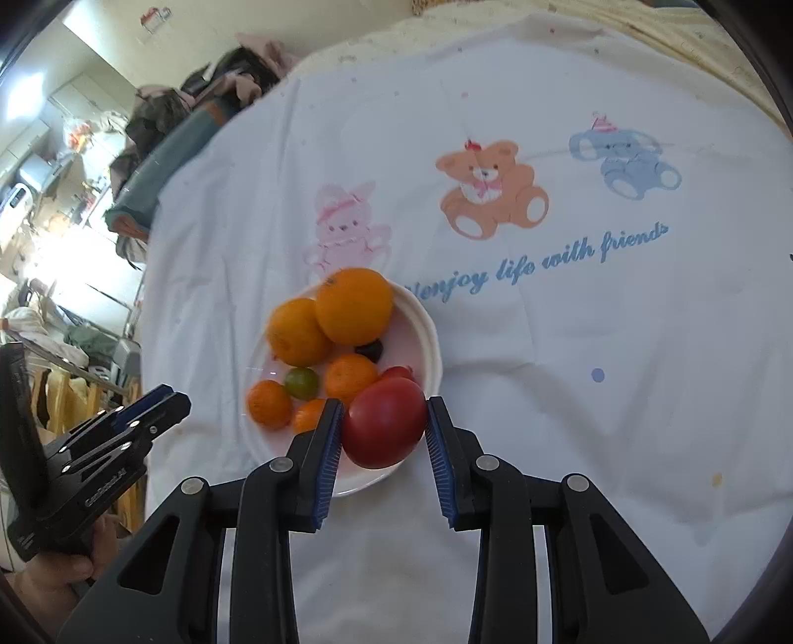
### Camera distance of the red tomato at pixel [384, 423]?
About 10.1 centimeters

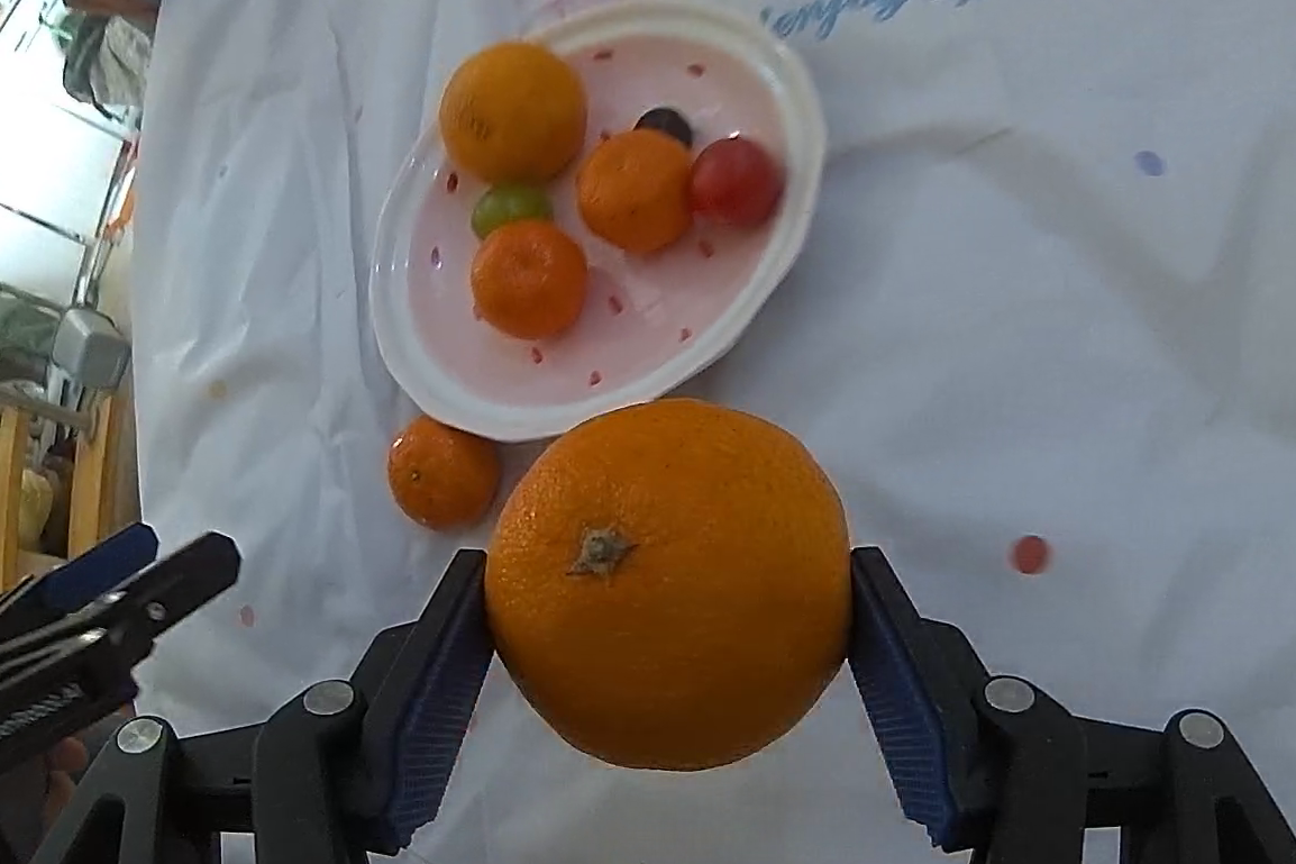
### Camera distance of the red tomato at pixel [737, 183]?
About 22.0 centimeters

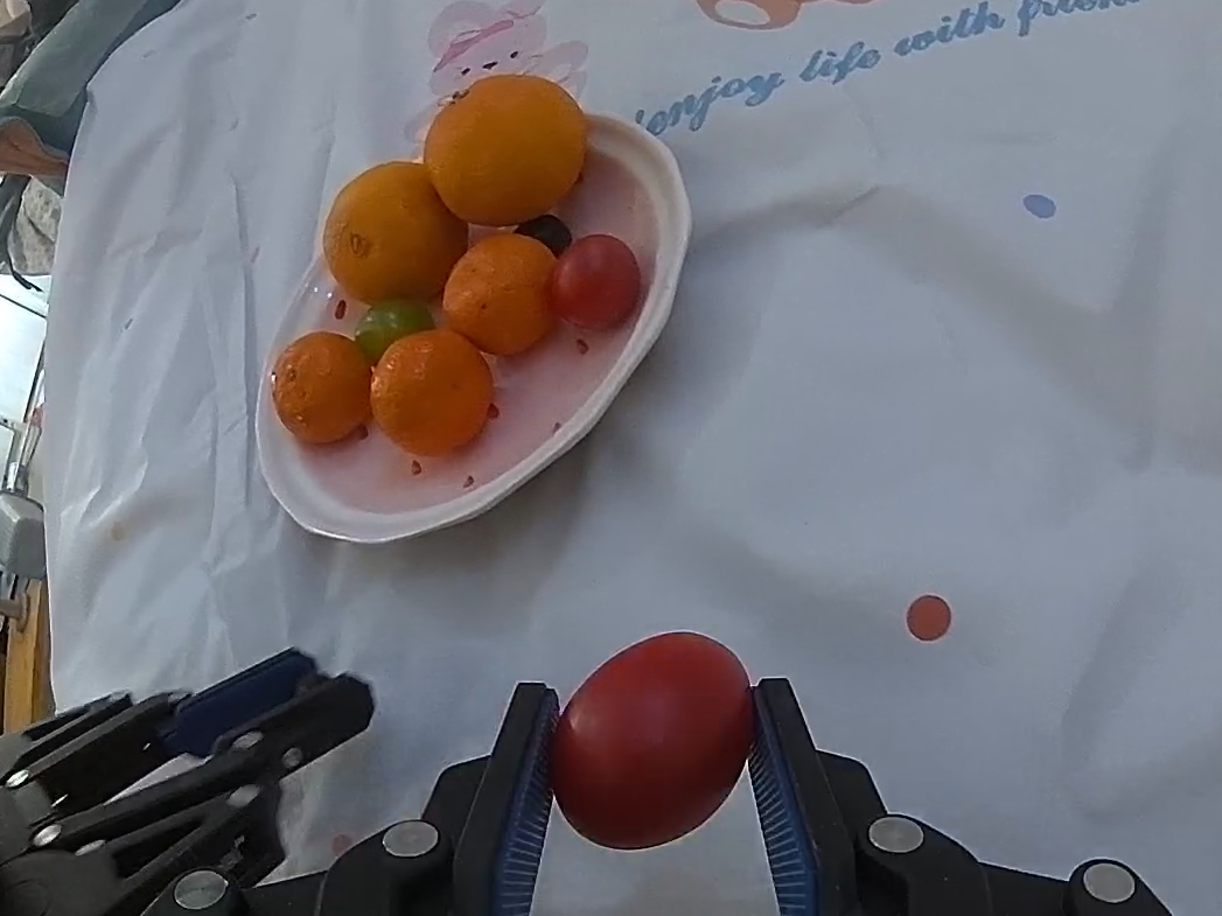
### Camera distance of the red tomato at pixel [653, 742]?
About 10.2 centimeters

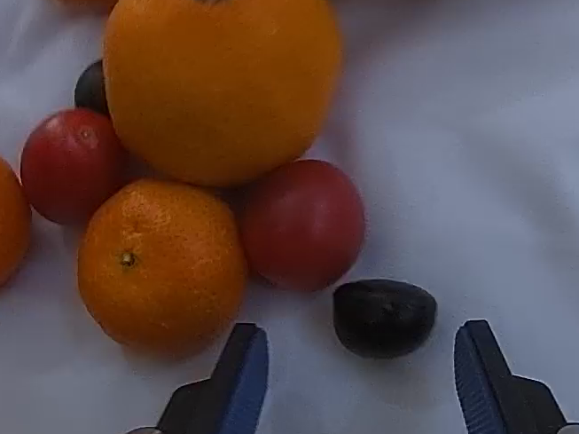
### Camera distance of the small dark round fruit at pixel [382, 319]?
About 12.3 centimeters

